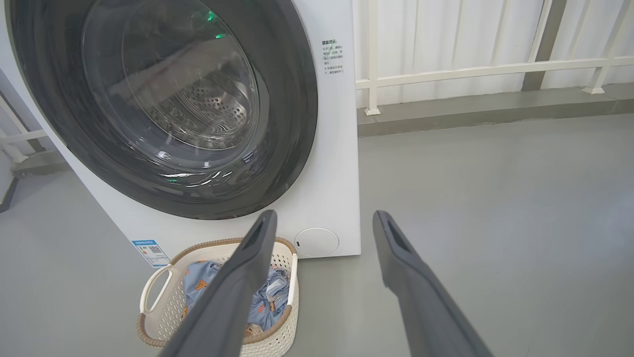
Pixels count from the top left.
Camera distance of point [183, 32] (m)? about 0.385 m
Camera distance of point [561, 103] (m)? about 1.096 m
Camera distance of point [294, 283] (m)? about 0.428 m
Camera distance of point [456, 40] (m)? about 1.077 m
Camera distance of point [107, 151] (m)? about 0.442 m
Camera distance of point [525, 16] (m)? about 1.036 m
